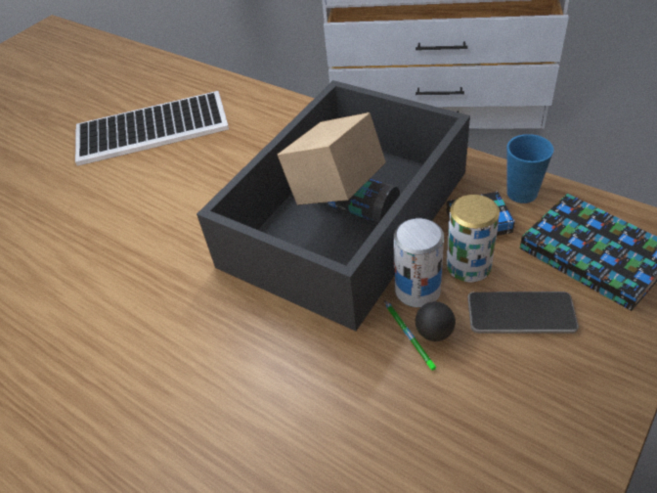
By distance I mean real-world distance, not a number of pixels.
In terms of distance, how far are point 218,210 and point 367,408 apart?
35.9 centimetres

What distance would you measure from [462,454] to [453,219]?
0.304 metres

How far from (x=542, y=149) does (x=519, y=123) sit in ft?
4.609

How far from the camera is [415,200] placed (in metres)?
0.907

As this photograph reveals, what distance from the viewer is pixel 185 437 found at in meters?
0.794

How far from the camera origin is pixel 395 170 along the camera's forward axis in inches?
43.46

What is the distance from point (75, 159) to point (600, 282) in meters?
0.953

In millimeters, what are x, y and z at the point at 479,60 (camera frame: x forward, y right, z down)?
(2038, 494, -609)

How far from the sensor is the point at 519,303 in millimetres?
877

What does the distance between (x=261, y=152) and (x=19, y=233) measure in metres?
0.467

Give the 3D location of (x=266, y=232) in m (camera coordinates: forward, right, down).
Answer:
(1.029, -0.103, -0.024)

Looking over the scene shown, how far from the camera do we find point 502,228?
3.174 ft

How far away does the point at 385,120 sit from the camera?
108.6 centimetres

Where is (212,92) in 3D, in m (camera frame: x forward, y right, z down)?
(1.314, -0.245, -0.326)

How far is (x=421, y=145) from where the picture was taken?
1079mm

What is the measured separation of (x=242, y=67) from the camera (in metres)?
2.834

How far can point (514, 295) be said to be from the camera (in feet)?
2.910

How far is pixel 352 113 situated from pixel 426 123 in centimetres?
14.8
